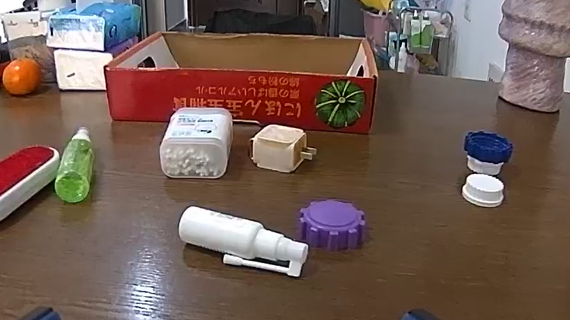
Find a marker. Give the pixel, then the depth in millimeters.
I don't see any marker in this image.

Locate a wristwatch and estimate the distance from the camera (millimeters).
I can't see the wristwatch here.

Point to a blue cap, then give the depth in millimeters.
(x=488, y=151), 482 mm

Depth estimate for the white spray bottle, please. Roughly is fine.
370 mm

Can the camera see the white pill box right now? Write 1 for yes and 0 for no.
1

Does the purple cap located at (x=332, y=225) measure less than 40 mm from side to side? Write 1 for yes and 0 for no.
0

